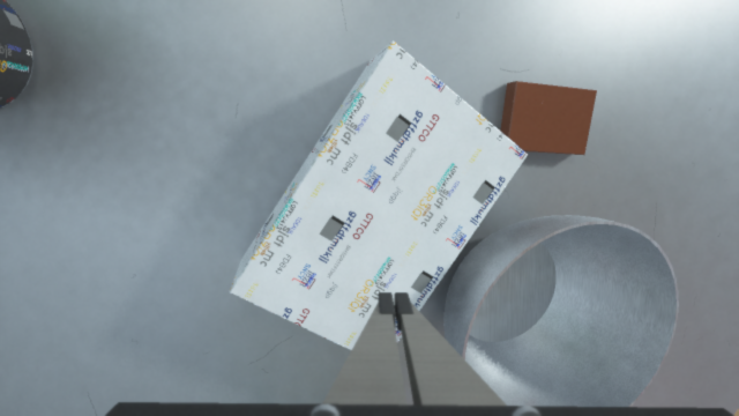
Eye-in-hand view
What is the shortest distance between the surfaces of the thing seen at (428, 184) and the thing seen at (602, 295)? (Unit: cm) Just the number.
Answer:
1.3
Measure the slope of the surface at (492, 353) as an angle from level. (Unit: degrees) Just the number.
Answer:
53
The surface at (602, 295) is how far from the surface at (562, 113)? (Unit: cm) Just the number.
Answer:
15.3
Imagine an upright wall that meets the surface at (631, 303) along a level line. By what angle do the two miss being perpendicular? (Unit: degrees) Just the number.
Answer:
77
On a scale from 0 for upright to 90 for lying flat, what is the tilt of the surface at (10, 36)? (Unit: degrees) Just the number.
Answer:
0
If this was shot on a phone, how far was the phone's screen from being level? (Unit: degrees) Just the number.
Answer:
18
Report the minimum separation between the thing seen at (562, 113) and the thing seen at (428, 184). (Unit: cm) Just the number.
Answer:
1.3
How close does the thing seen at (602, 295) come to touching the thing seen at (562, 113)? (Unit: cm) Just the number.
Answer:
5.2
